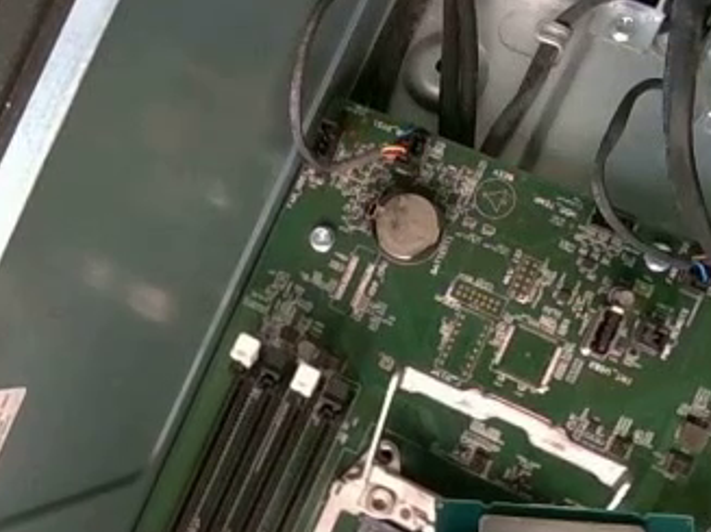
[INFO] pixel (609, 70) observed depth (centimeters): 28
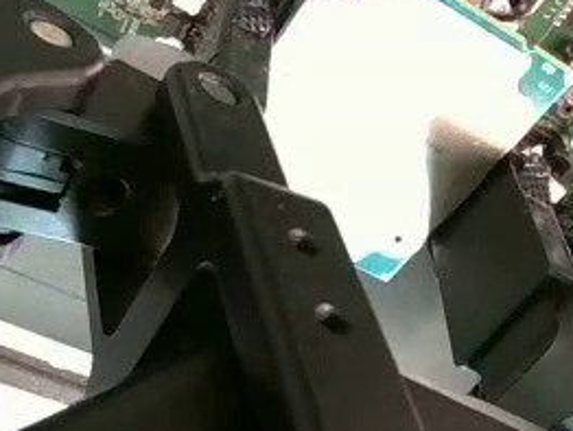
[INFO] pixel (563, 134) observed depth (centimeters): 32
